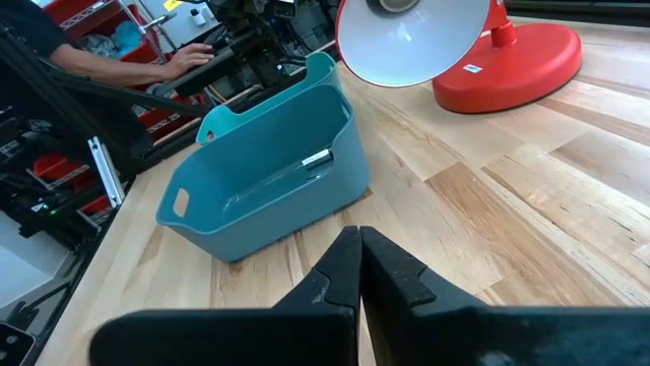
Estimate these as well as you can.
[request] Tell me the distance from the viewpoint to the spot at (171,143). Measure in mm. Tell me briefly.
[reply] Roughly 706 mm from the viewpoint.
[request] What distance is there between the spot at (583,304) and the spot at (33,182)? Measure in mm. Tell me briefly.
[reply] Roughly 912 mm in a straight line.
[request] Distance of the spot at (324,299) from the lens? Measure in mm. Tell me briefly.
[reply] 61 mm from the camera.
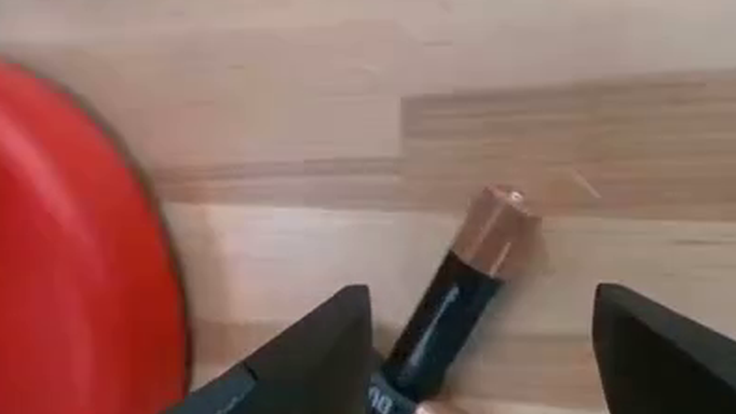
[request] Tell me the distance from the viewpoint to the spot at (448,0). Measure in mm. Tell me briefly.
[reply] Roughly 135 mm from the viewpoint.
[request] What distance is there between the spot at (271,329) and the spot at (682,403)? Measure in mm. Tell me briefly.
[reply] Roughly 113 mm in a straight line.
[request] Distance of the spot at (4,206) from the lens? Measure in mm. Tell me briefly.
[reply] 157 mm from the camera.
